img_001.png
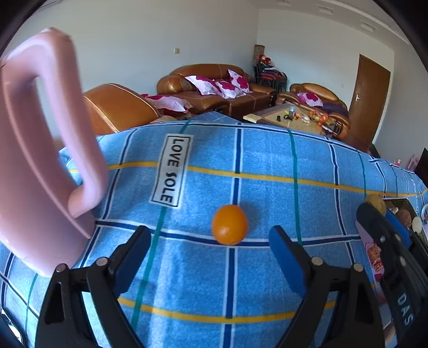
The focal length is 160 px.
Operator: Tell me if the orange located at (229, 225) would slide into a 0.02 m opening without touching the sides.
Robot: No.
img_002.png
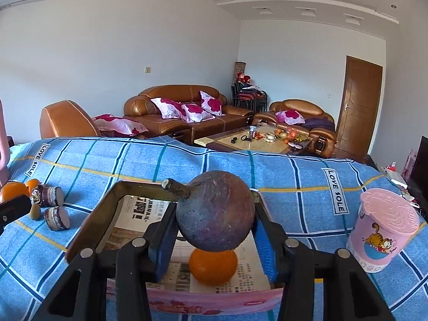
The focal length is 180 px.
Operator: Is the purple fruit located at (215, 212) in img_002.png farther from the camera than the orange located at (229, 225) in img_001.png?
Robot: No.
